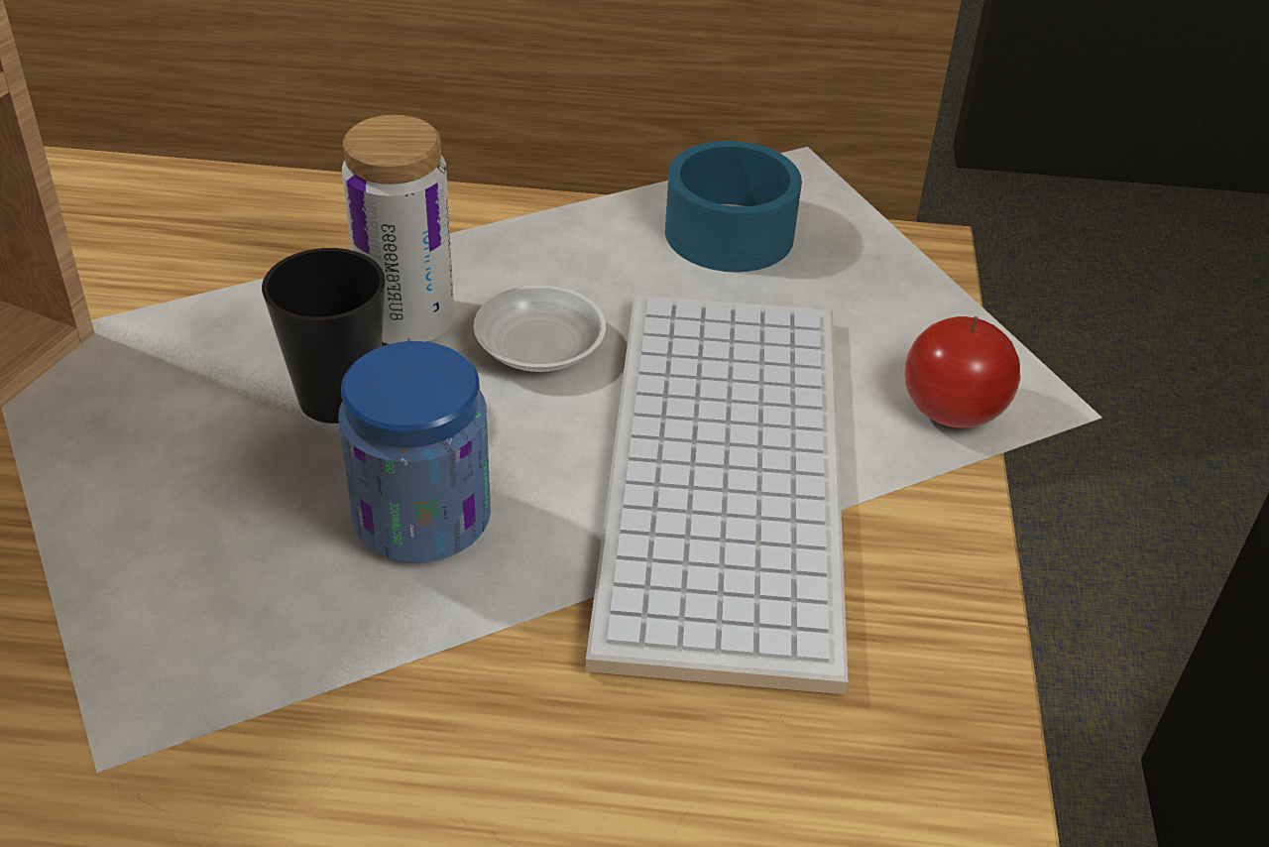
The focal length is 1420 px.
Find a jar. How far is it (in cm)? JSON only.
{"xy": [402, 221], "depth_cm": 82.8}
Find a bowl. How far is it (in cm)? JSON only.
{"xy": [539, 327], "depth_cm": 91.1}
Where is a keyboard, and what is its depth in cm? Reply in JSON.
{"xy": [724, 501], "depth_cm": 78.7}
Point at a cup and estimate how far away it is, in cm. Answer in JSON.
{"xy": [324, 338], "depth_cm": 78.8}
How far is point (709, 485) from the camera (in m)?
0.791
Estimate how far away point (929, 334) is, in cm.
83.9
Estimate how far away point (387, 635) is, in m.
0.725
